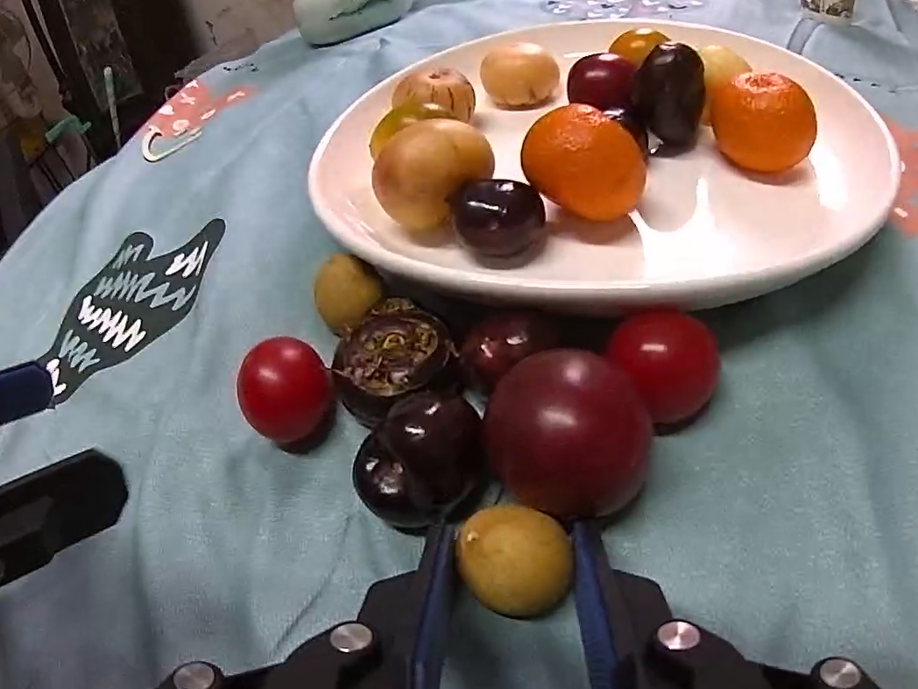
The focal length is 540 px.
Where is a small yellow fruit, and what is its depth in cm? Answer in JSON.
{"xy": [513, 561], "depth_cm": 11.0}
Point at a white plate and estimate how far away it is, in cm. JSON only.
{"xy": [612, 292], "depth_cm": 13.2}
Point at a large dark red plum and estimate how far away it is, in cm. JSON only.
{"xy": [568, 434], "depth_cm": 11.2}
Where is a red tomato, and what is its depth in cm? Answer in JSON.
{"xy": [285, 390], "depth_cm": 14.7}
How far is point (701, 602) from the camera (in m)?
0.115
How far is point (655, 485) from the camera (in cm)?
13.5
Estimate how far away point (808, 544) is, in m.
0.118
